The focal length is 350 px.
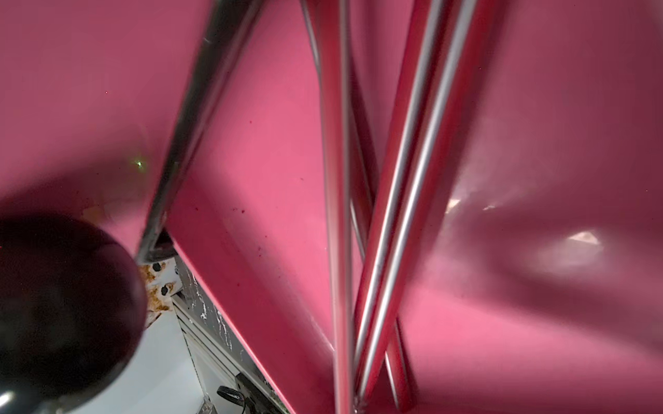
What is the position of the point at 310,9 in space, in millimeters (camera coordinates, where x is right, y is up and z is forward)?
(-5, 42, 85)

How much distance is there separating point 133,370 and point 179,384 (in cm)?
10.5

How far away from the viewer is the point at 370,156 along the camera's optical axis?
0.332ft

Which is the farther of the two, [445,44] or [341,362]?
[341,362]

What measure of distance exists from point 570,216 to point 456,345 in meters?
0.058

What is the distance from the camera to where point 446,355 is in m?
0.116

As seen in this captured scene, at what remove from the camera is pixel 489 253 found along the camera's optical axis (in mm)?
89

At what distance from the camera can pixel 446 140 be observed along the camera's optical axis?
3.17 inches

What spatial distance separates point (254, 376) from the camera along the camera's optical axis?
0.458 meters

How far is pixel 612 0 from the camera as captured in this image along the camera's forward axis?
0.174 ft

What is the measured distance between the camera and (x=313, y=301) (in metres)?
0.154

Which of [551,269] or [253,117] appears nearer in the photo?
[551,269]

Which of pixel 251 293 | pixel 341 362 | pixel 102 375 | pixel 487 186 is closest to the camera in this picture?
pixel 102 375

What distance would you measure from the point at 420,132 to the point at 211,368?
62.3 cm

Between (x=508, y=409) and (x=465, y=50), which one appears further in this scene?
(x=508, y=409)

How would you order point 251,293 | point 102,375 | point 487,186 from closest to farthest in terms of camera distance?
point 102,375
point 487,186
point 251,293

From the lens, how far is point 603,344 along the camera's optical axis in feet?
0.260

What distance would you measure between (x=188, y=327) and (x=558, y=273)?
640 millimetres

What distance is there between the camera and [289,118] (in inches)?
4.32

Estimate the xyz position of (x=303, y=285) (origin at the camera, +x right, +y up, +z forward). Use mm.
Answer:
(-13, -34, 154)

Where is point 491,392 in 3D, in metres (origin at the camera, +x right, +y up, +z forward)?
(0.053, -0.058, 0.110)

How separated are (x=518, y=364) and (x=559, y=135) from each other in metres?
0.066

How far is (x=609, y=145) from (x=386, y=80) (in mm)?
48
